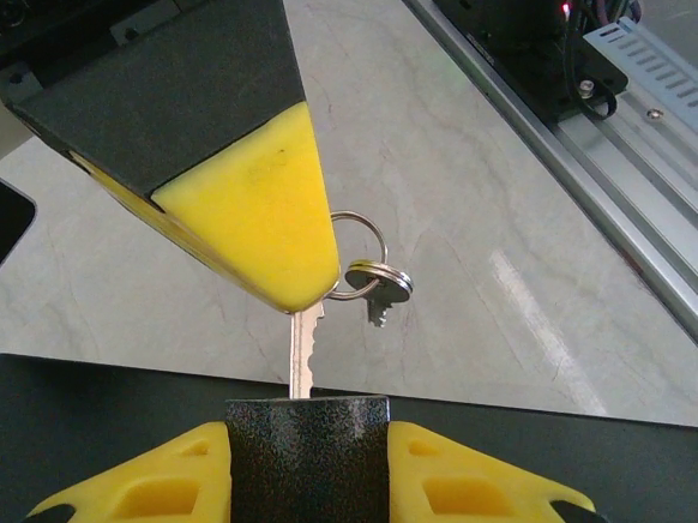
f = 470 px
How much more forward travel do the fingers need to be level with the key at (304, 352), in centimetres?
1.2 cm
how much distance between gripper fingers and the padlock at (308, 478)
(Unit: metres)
0.009 m
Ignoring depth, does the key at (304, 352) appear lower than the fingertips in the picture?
no
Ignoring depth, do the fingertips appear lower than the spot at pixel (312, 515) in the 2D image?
no
